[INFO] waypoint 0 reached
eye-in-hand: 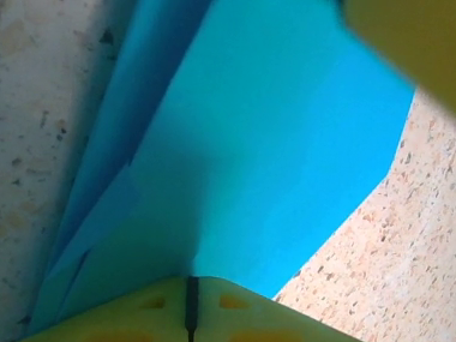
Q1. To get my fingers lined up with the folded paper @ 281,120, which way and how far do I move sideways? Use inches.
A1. right by 0.7 in

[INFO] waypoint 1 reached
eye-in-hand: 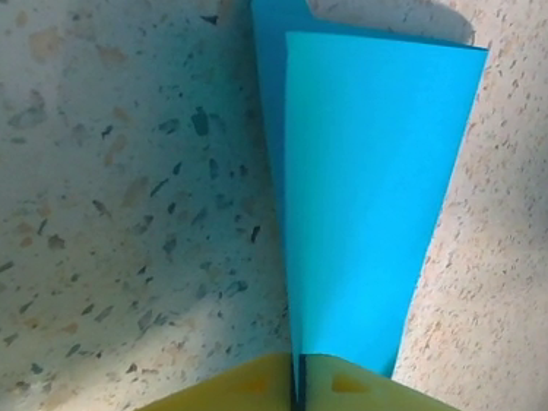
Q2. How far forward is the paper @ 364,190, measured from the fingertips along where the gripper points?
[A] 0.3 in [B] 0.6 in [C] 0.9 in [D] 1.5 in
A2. [D] 1.5 in

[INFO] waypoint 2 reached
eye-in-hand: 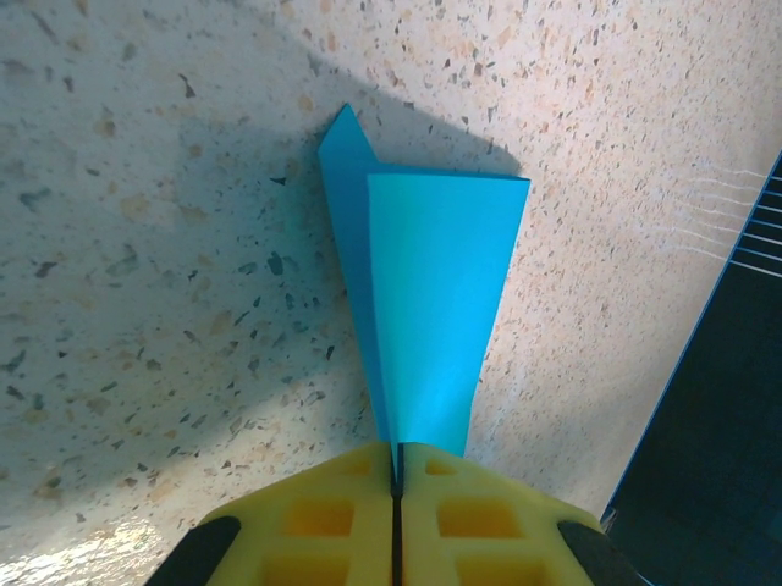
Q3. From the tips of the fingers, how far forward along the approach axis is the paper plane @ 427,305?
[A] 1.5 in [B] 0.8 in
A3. [A] 1.5 in

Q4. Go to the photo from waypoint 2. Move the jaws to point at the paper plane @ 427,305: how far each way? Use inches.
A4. right by 0.3 in and up by 0.6 in

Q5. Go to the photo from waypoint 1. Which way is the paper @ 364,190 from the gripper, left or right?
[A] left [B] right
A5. [B] right

